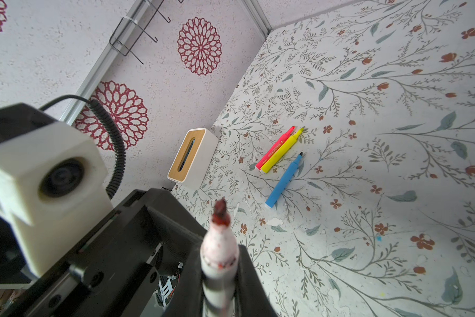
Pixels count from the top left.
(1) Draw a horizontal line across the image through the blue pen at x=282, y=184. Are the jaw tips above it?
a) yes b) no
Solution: b
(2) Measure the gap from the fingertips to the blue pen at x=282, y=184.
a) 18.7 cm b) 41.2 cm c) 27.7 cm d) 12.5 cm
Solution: c
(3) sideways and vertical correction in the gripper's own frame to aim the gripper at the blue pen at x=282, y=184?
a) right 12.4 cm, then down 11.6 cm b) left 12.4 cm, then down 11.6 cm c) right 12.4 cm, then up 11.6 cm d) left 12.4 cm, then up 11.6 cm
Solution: a
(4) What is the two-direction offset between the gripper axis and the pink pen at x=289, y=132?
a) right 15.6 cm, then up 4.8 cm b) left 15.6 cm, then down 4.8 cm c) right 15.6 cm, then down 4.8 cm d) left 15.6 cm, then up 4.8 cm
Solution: c
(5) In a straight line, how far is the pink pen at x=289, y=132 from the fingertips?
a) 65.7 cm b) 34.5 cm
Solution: b
